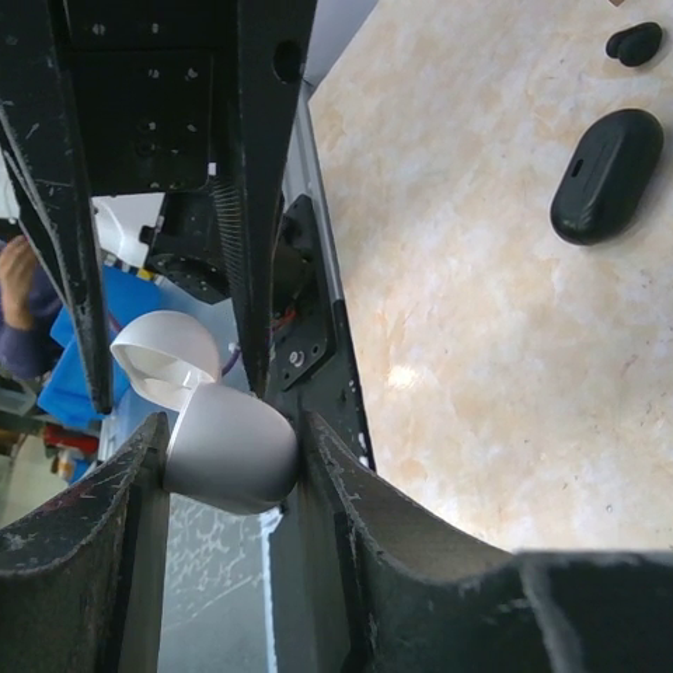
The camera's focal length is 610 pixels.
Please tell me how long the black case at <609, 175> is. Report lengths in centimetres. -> 6.6 centimetres
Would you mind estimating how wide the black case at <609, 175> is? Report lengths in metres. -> 0.037 metres
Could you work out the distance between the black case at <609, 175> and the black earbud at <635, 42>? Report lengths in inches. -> 3.2 inches
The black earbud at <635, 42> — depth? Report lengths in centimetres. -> 30.3 centimetres
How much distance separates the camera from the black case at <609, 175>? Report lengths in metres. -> 0.280 metres
